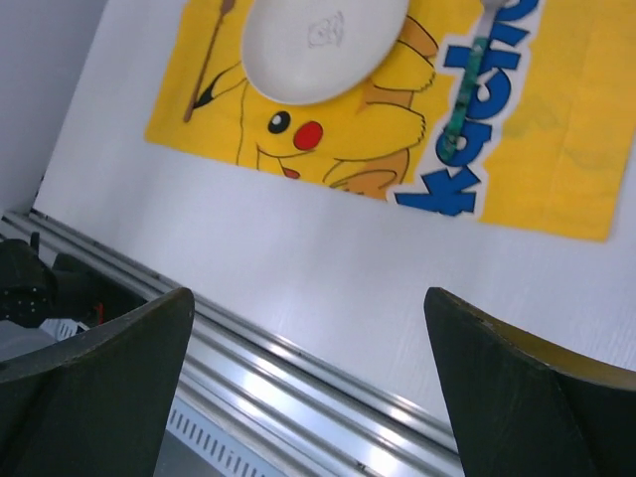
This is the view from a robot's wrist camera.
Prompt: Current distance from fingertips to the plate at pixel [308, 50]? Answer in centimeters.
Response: 38.0

